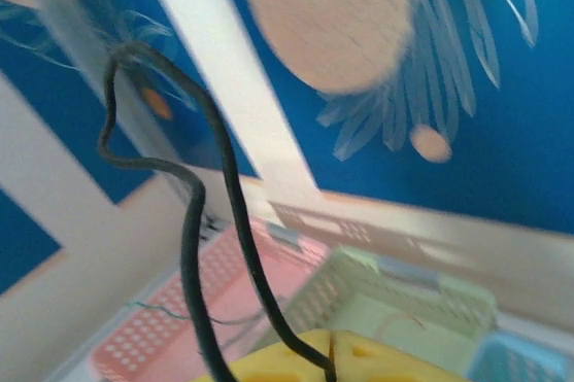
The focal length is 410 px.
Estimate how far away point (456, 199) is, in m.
0.40
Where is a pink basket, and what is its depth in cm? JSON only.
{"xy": [149, 356], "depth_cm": 55.7}
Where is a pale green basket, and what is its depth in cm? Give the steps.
Pixel: (429, 313)
Edges: (305, 285), (489, 332)
Span in pixels = sqrt((489 - 305)**2 + (332 - 285)**2) = 190 px
Actual span ~ 20.7 cm
Depth = focal length * actual span / span in pixels = 410 * 20.7 / 190 = 44.7 cm
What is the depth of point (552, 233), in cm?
35.5
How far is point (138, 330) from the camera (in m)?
0.54
